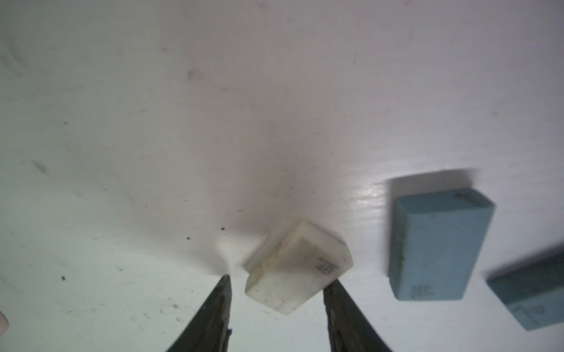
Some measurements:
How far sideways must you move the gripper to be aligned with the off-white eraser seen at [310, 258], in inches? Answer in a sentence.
The side-to-side move that centers the gripper on the off-white eraser seen at [310, 258] is 0.5 inches to the right.
